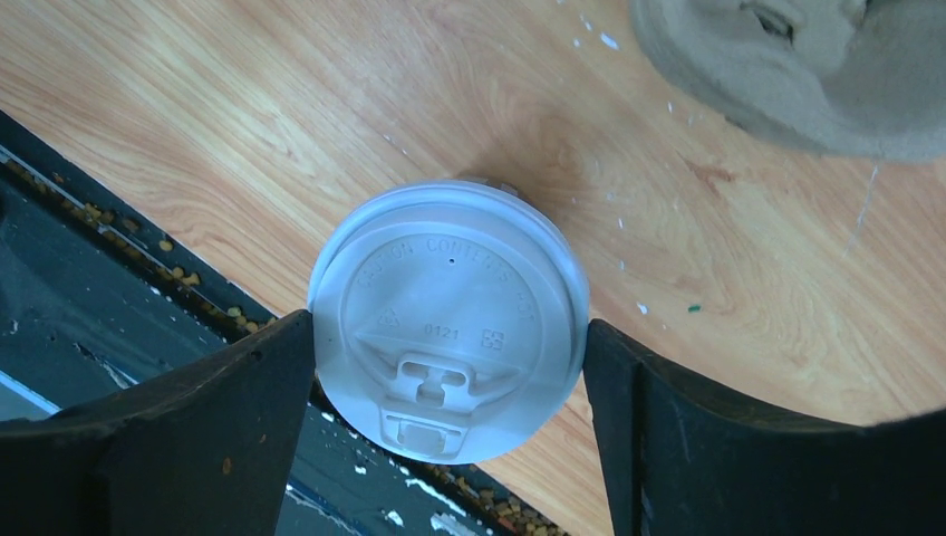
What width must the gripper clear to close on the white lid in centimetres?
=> ~7.8 centimetres.
